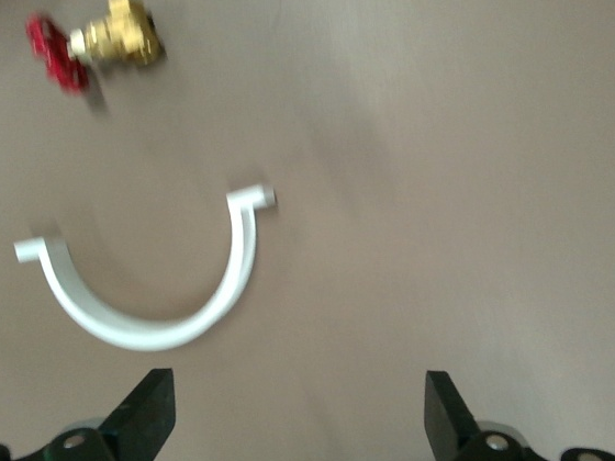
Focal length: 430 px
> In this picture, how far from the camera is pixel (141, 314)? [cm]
33.5cm
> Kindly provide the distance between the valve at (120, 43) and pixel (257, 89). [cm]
9.6cm
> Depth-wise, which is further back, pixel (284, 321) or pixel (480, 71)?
Pixel (284, 321)
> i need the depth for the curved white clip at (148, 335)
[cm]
31.1cm
